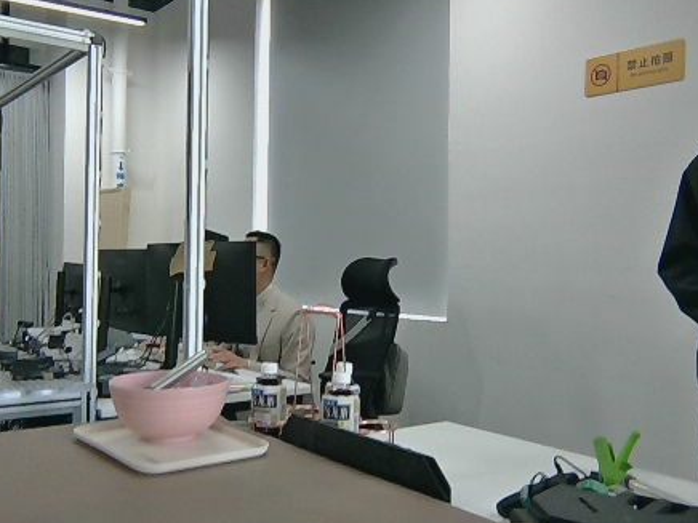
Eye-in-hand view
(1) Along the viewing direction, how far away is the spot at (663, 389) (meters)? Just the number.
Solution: 2.755
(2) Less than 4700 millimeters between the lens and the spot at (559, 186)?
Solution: yes
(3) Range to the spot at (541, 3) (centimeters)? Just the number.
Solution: 316.3
